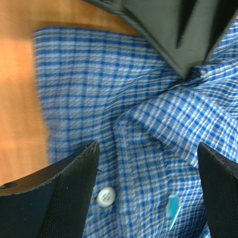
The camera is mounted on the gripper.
Operator: sideways offset the white button @ <105, 196> vs gripper
Report lengths in centimeters. Format: JSON Count right as positive.
Robot: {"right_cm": -3.3}
